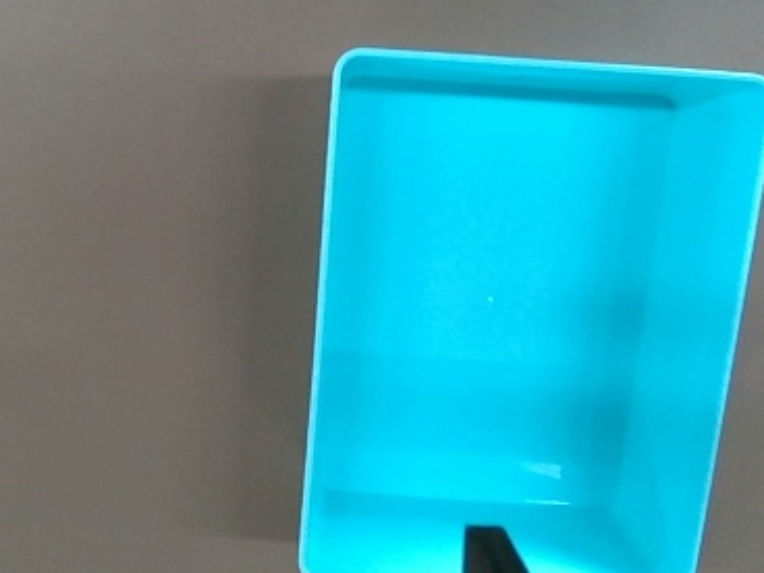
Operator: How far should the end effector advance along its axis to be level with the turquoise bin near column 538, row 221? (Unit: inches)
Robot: 15.3 inches
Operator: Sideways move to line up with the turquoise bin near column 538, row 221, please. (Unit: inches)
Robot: 7.3 inches to the right
